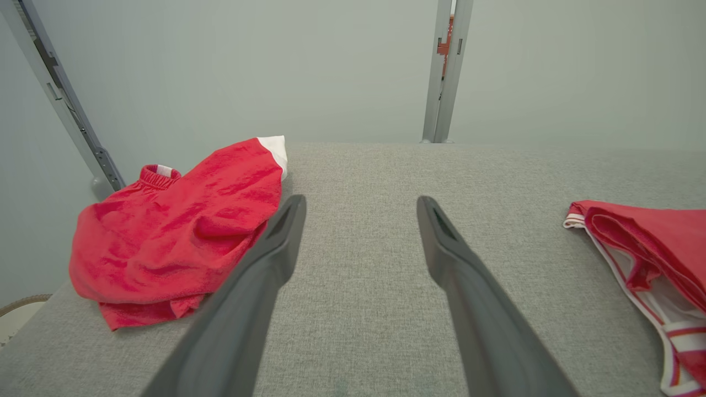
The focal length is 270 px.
Question: Distance from camera to pixel (590, 219) minus distance to pixel (479, 282): what is it?
Answer: About 168mm.

Question: Distance from camera to pixel (479, 72) minus distance to pixel (627, 322): what is it?
Answer: About 491mm.

Question: Distance from camera to pixel (262, 59) minus distance to pixel (236, 222): what is it?
Answer: About 437mm.

Question: If I'm looking through this camera, how far away is pixel (563, 236)?
Answer: About 251mm.

